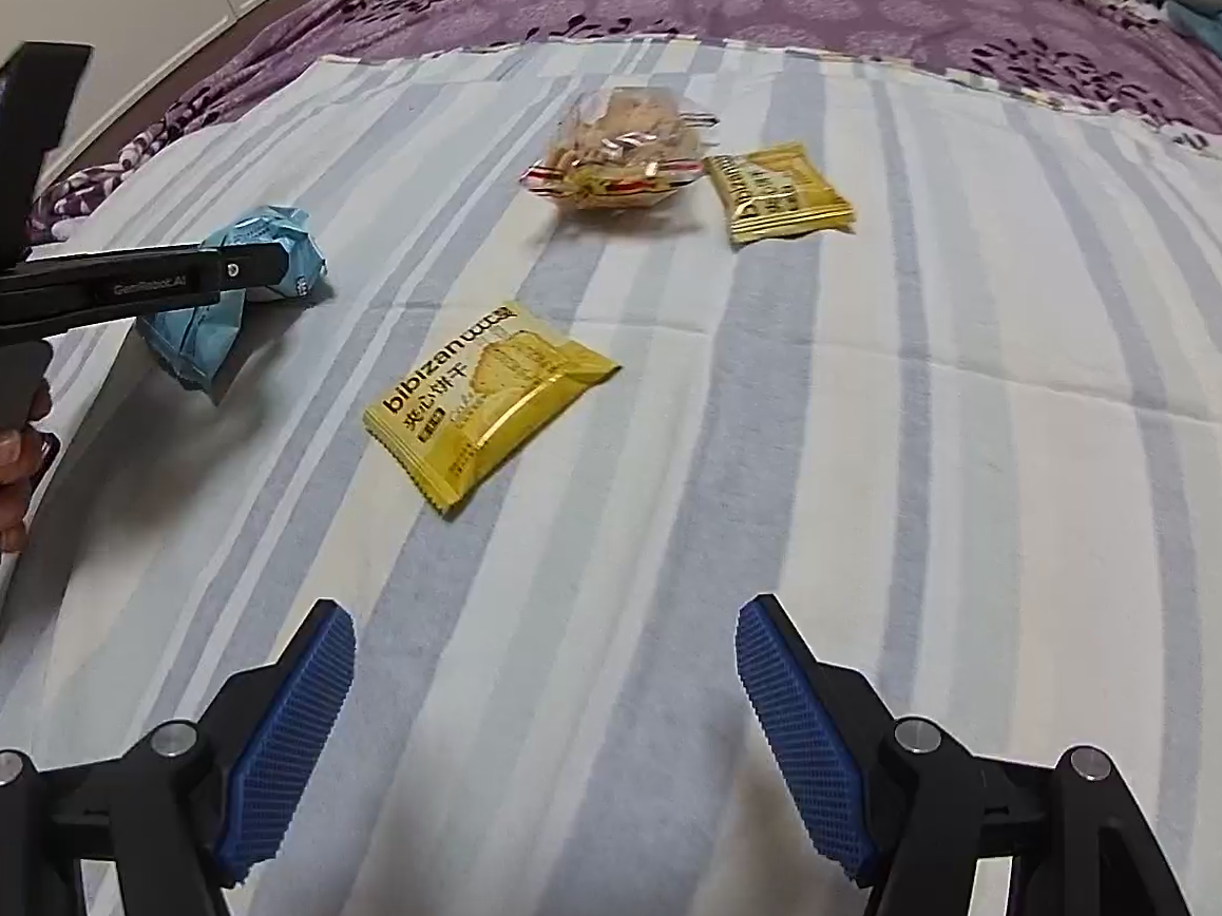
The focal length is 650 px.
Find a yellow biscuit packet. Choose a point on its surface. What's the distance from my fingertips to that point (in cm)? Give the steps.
Where the fingertips would meet: pixel (551, 615), depth ≈ 12.9 cm
Yellow biscuit packet: pixel (485, 401), depth ≈ 21.5 cm
Forward = object depth − fingertip depth = 21.5 − 12.9 = 8.6 cm
Right of the fingertips ≈ -2.1 cm
Down from the fingertips ≈ -4.8 cm
Total distance = √(forward² + right² + down²) = √(8.6² + (-2.1)² + (-4.8)²) = 10.1 cm
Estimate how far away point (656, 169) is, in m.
0.24
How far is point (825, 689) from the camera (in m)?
0.09
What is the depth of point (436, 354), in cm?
25.0
